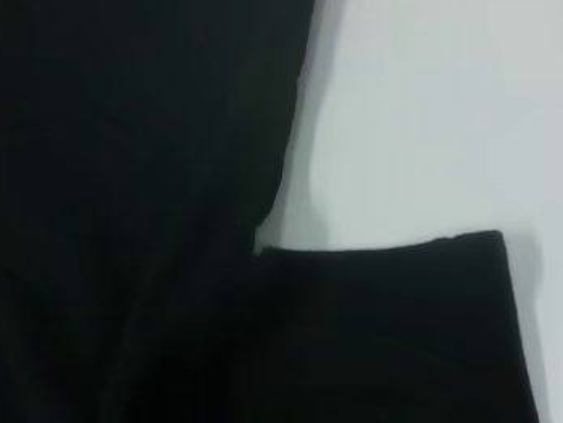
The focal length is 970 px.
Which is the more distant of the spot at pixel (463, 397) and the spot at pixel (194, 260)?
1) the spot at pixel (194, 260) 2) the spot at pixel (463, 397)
1
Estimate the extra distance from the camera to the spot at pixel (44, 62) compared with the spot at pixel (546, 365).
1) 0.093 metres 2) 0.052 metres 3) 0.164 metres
1
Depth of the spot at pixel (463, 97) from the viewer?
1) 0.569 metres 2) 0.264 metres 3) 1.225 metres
2
